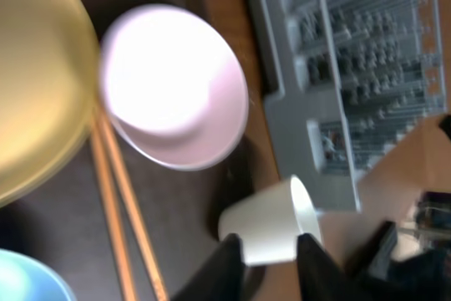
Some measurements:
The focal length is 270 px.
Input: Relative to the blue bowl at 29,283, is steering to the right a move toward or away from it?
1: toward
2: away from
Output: 2: away from
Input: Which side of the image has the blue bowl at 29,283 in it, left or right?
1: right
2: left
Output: 2: left
